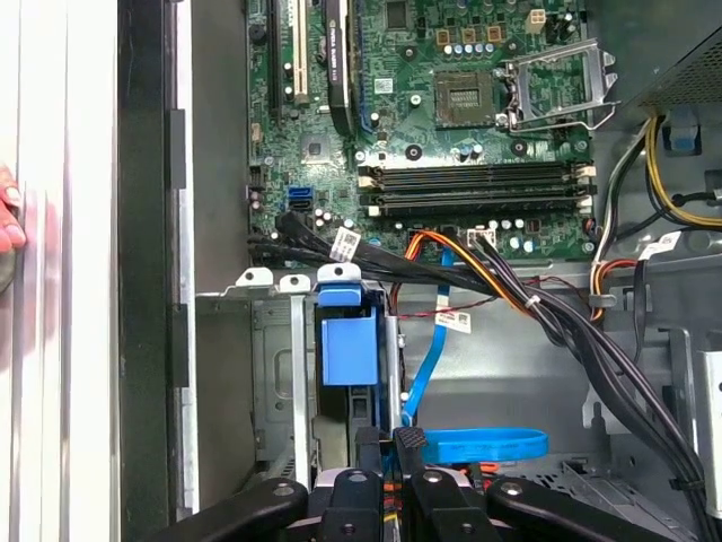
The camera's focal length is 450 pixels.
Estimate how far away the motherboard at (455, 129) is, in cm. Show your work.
Actual span ≈ 24.3 cm
Edges: (249, 129), (587, 129)
Span in pixels = 587 - 249 = 338 px
Distance from the camera = focal length * actual span / span in pixels = 450 * 24.3 / 338 = 32.4 cm
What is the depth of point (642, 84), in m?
0.265
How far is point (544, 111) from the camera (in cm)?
32.0
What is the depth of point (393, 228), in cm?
32.1
